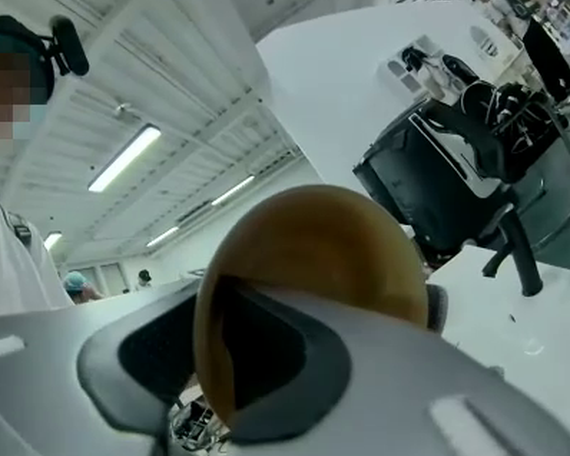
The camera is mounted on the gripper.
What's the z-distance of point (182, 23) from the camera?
Approx. 42.7 in.

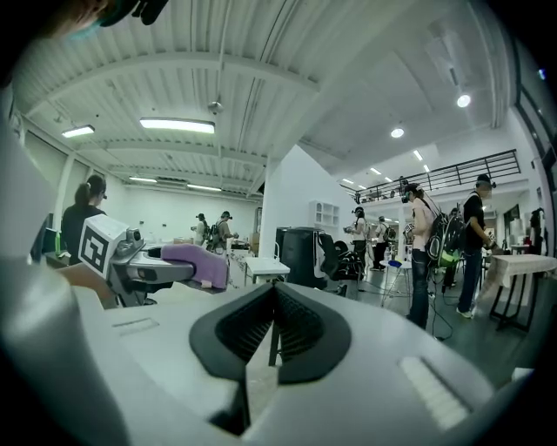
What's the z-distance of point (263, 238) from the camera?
Approx. 90.1 in.

